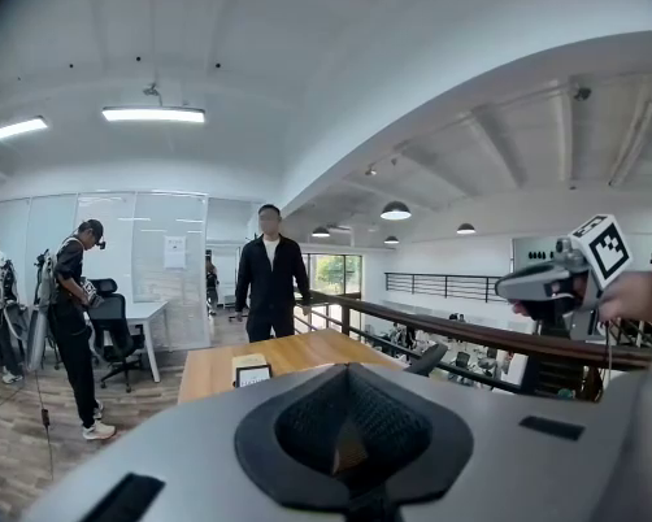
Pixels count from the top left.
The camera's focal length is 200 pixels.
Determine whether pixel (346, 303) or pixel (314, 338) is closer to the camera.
pixel (314, 338)
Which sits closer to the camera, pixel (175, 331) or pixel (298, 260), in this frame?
pixel (298, 260)
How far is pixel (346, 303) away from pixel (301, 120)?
2.50 m
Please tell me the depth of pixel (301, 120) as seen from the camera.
2.41 m
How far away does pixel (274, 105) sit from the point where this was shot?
2.42 m
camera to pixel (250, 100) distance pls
2.29 m
